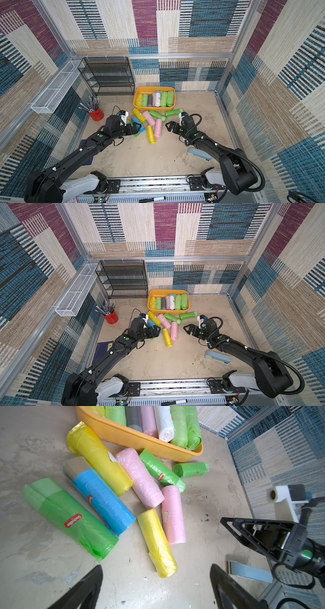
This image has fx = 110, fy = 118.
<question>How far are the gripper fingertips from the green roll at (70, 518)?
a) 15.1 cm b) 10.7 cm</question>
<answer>a</answer>
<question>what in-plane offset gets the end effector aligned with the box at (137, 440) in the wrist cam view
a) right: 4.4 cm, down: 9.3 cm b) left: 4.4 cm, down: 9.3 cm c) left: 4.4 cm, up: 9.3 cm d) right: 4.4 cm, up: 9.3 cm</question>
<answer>c</answer>
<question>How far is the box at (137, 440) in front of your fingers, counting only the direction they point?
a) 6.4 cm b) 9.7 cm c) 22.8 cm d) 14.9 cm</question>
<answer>c</answer>
